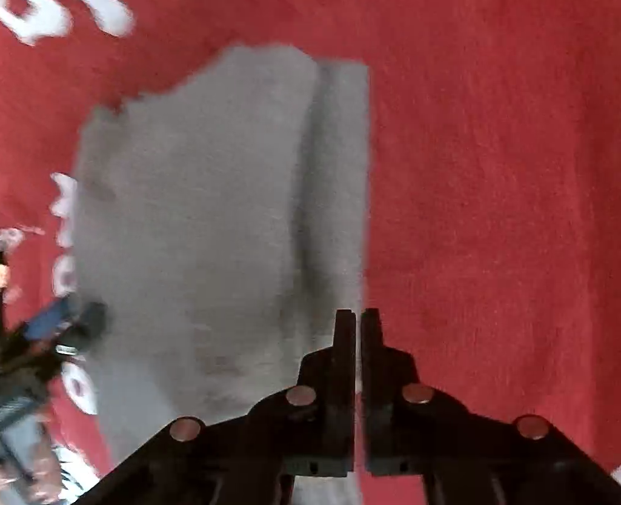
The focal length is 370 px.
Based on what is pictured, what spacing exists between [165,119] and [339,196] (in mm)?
132

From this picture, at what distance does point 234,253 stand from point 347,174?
0.072 meters

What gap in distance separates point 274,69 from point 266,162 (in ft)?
0.183

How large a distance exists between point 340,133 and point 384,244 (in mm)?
60

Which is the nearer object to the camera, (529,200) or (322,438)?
(322,438)

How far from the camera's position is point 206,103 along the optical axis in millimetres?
209

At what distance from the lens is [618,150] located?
0.121 m

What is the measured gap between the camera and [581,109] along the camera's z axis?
12.8 centimetres

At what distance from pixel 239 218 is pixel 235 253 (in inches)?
0.73

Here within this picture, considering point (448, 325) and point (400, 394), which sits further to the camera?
point (448, 325)

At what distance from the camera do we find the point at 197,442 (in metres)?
0.075

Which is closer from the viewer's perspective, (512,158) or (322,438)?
(322,438)

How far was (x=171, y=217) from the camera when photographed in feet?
0.690

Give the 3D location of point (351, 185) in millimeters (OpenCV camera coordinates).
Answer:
(20, -33, 178)

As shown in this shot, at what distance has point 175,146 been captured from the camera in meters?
0.214

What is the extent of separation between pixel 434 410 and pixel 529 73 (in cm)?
15.2

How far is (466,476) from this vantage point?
5.7 centimetres

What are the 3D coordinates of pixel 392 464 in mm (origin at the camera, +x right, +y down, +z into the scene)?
(17, 49, 74)

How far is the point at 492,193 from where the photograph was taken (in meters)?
0.148

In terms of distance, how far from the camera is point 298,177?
18.5cm

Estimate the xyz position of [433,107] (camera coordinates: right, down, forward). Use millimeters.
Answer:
(58, -69, 159)

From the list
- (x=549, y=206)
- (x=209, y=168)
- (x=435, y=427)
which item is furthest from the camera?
(x=209, y=168)

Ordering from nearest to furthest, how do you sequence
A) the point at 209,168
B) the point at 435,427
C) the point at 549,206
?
the point at 435,427
the point at 549,206
the point at 209,168
